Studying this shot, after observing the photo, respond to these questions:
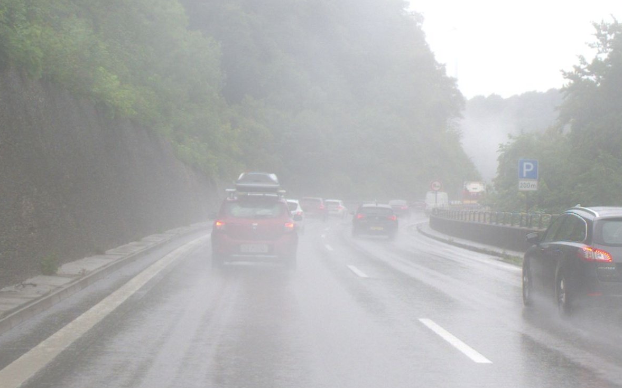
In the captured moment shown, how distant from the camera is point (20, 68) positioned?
3182 cm

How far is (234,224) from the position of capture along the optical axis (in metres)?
34.9

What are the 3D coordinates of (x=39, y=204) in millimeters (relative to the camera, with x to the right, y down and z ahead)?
(-4335, 168, 28920)

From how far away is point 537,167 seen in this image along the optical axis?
54.2 meters

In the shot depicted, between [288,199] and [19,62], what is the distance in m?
6.44

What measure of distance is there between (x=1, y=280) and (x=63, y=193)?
9760mm

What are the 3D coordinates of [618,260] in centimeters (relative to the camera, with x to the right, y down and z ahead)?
(366, 79, 2156)

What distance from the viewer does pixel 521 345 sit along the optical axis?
178ft

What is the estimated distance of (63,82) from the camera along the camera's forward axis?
128 feet

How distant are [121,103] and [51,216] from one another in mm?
20095

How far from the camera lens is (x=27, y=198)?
27760 millimetres

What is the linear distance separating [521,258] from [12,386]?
3646 cm

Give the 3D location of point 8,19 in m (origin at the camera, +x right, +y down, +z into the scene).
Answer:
(-5.14, -2.94, 30.75)

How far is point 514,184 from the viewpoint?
54.4 meters

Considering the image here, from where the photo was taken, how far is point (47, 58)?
114 feet

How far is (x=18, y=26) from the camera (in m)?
31.5
